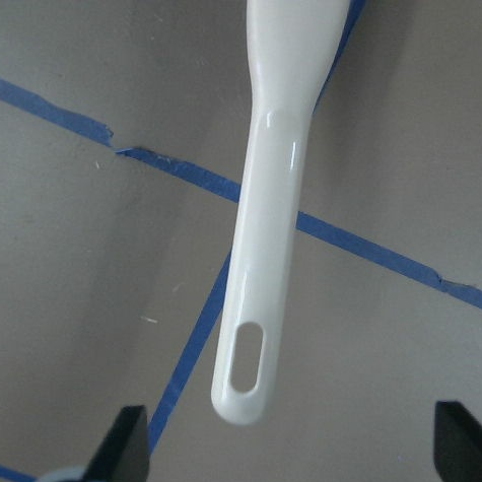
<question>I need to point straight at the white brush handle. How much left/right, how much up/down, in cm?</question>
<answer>Move 0.2 centimeters to the right and 13.3 centimeters up to align with the white brush handle.</answer>
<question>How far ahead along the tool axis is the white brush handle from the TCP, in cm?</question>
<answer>Around 2.6 centimeters forward.</answer>
